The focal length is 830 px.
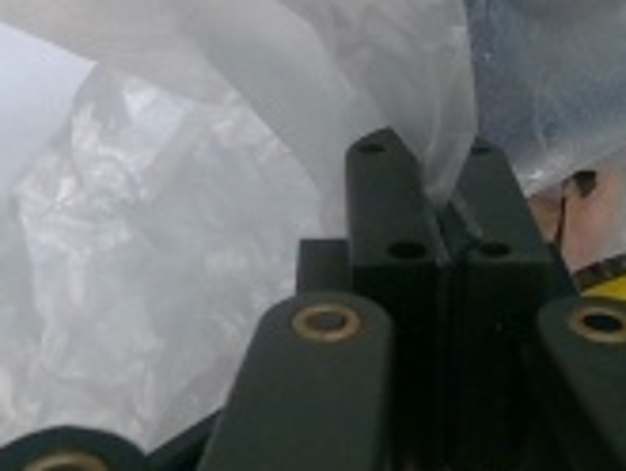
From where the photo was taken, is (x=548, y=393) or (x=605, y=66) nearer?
(x=548, y=393)

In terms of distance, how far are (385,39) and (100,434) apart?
0.076 metres

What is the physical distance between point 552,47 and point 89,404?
0.179 m

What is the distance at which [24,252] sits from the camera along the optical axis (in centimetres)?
28.1

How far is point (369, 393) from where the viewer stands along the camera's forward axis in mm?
68

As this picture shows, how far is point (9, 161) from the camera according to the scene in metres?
0.349

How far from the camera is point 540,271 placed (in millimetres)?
84

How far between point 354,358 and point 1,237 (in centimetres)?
24.1

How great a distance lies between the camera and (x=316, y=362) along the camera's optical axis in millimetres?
72

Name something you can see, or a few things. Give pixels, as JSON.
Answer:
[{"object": "film", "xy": [316, 5]}]

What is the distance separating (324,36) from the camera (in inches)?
5.05

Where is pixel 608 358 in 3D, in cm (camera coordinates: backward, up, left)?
(-7.2, -1.1, -2.6)

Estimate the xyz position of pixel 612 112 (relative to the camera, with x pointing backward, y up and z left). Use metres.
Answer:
(-0.134, 0.021, -0.050)

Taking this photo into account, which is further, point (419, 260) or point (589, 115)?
point (589, 115)

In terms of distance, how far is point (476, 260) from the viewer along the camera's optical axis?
0.085 m

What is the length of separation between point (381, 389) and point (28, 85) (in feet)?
1.160

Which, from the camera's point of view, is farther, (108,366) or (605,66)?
(108,366)

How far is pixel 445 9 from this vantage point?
0.115m
